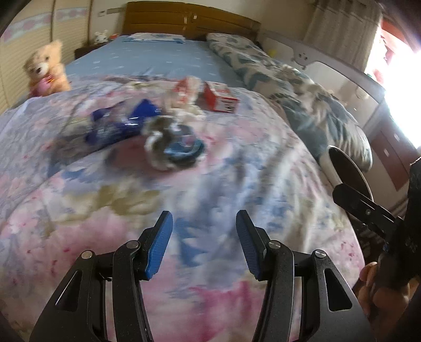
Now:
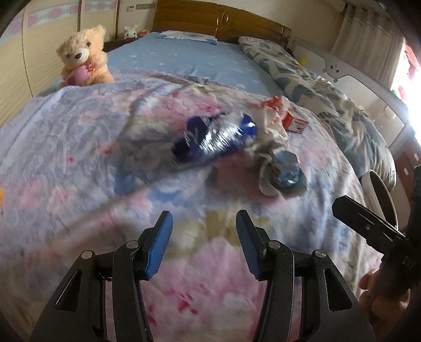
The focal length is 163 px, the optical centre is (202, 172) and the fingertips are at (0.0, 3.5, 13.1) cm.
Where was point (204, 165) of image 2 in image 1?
[105, 148]
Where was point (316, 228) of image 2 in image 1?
[225, 205]
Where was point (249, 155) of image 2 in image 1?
[144, 134]
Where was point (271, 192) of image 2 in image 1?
[163, 166]
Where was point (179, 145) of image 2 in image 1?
[88, 134]
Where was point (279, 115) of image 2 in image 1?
[187, 94]
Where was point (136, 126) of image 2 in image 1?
[71, 125]
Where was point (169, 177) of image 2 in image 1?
[78, 160]
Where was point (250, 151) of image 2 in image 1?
[146, 131]
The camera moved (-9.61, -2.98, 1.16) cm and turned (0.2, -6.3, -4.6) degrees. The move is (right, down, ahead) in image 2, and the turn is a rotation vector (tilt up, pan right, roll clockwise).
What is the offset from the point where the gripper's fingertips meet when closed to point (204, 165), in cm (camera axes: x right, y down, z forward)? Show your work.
Match in image 1: (105, 148)
Lens distortion: too large to triangulate
Depth ≈ 17.2 cm
Right of the camera = (x − centre x) × depth ÷ focal length = (204 − 202) × 17.2 ÷ 163 = 0.2 cm
Down from the camera = (y − centre y) × depth ÷ focal length = (165 − 172) × 17.2 ÷ 163 = -0.7 cm
Offset = (right, down, depth) − fingertips = (0.2, -0.7, 17.2) − (0.0, 3.5, 13.1) = (0.2, -4.2, 4.1) cm
Would the fingertips close on that exact spot? no
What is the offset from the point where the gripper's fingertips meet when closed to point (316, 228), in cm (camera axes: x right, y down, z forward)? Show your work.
Match in image 1: (225, 205)
Lens distortion: too large to triangulate
Depth ≈ 15.2 cm
Right of the camera ≈ 13.6 cm
Down from the camera ≈ 6.7 cm
Offset = (right, down, depth) − fingertips = (13.6, 6.7, 15.2) − (0.0, 3.5, 13.1) = (13.6, 3.2, 2.1) cm
Would the fingertips close on that exact spot? no
